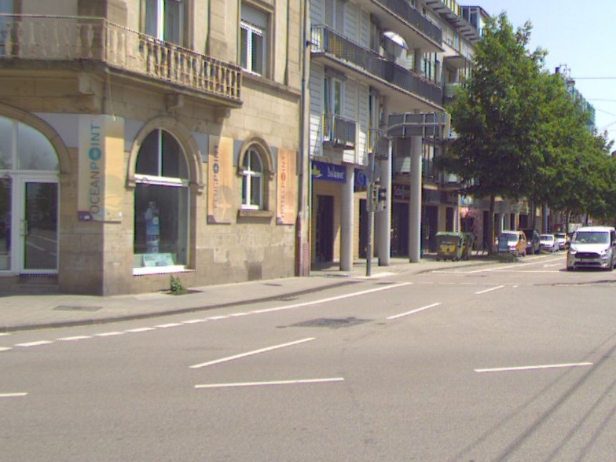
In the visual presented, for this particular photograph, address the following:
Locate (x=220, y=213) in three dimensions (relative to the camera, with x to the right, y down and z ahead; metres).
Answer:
(-2.25, -0.46, 21.18)

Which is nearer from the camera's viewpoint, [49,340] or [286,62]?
[49,340]

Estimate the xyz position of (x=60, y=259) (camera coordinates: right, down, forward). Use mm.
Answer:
(-5174, 591, 17494)

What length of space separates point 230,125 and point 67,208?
556 cm

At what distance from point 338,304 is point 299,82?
32.0 feet

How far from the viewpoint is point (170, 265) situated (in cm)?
1979

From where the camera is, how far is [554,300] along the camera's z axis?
54.7 feet

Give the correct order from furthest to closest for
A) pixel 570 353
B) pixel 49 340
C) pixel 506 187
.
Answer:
pixel 506 187 > pixel 49 340 > pixel 570 353

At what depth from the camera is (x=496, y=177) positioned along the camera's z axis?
42582mm

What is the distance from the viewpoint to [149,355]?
1019cm

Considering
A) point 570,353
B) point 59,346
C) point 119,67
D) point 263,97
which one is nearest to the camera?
point 570,353

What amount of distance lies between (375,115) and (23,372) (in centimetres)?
2399

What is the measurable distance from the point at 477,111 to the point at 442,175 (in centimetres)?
638

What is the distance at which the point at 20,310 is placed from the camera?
1508 centimetres

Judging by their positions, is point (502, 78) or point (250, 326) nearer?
point (250, 326)

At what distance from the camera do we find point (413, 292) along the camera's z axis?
2004 cm

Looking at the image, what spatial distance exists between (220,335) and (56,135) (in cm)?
742

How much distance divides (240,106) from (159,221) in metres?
4.61

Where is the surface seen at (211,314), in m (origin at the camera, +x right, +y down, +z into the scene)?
(-1.83, 1.57, 15.62)

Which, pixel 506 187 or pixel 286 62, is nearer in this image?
pixel 286 62

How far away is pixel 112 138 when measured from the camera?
693 inches

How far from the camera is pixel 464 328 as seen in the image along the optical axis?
12252mm

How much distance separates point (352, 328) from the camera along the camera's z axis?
12.7 m
